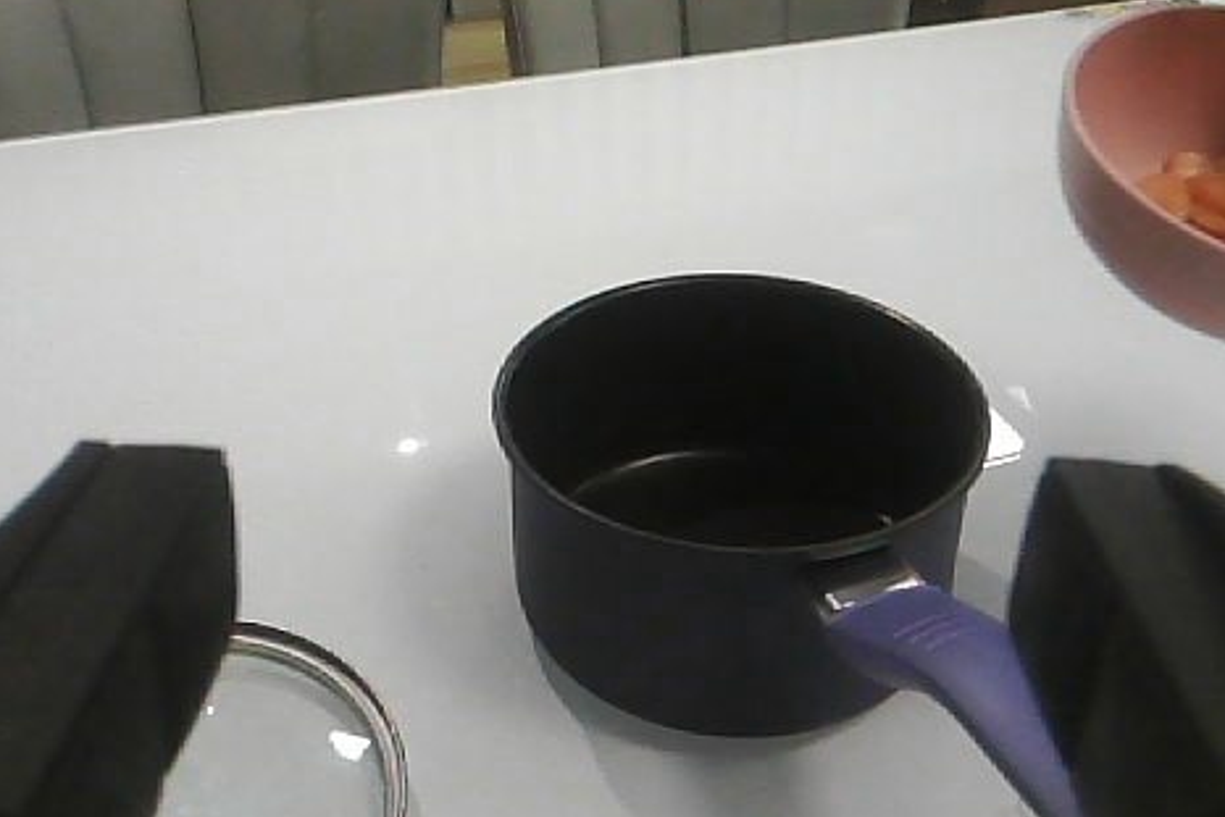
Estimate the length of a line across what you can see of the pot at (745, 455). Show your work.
Actual span ≈ 16.0 cm
Edge pixels: (758, 735), (898, 316)
Span in the image = √((898 − 758)² + (735 − 316)²) = 442 px
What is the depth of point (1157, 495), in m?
0.097
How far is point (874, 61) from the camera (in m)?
1.016
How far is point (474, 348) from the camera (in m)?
0.640
